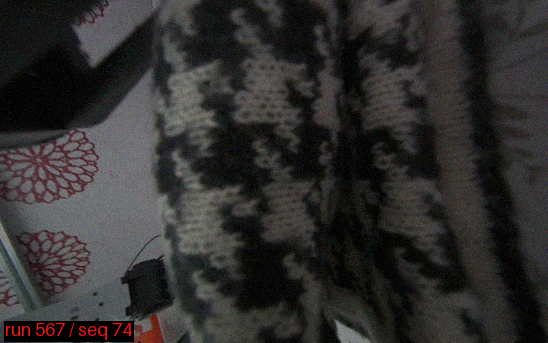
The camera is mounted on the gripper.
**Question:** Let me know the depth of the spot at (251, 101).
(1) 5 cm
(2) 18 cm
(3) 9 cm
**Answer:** 1

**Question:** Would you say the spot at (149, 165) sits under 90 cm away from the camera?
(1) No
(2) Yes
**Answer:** 2

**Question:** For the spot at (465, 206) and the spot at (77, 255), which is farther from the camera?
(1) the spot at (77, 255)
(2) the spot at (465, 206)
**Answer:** 1

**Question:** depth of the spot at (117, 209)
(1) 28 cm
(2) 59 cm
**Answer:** 2

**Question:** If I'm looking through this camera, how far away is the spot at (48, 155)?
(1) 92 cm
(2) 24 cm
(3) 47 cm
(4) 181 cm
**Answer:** 3

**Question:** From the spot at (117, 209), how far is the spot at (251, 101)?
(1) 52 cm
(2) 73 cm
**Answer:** 2

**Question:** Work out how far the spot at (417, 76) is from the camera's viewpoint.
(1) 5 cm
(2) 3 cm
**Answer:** 1

